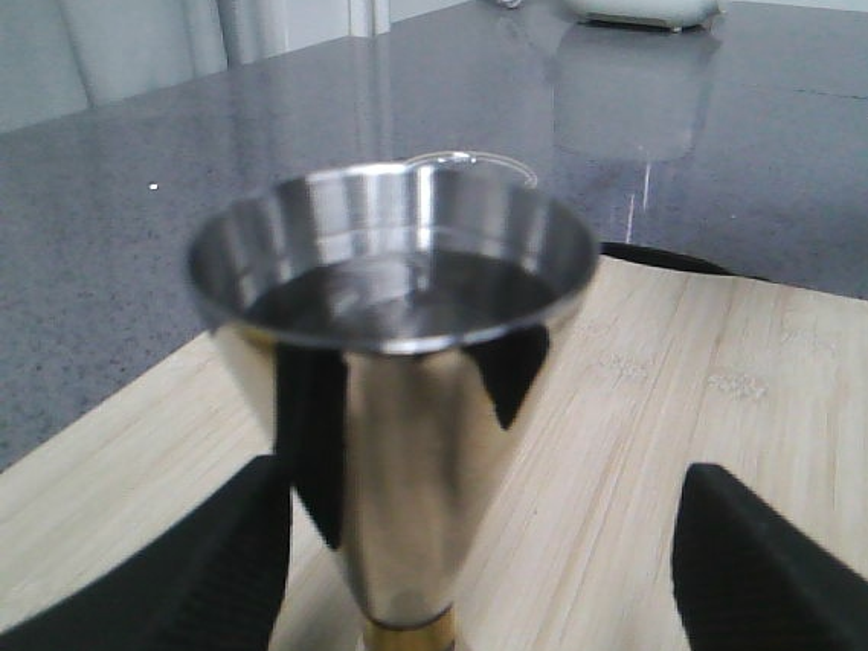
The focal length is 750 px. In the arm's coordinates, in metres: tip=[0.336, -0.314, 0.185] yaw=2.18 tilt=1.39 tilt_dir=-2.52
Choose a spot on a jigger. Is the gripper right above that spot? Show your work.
Jigger: pixel (388, 305)
Where the gripper would land: (486, 510)
Offset right in the picture ~ -0.014 m
Offset up in the picture ~ 0.015 m
Picture right, in the arm's axes = (cos(yaw), sin(yaw)) = (cos(2.18), sin(2.18)) = (-0.572, 0.820)
Picture up, in the arm's axes = (-sin(yaw), cos(yaw)) = (-0.820, -0.572)
Move = offset right * picture right + offset up * picture up = -0.014 * (-0.572, 0.820) + 0.015 * (-0.820, -0.572) = (-0.004, -0.020) m
New position = tip + move = (0.336, -0.314) + (-0.004, -0.020) = (0.332, -0.334) m
Distance to move = sqrt((-0.004)**2 + (-0.020)**2) = 0.02040 m
Lined up (within 0.02 m)? 0.02040 >= 0.02, so no
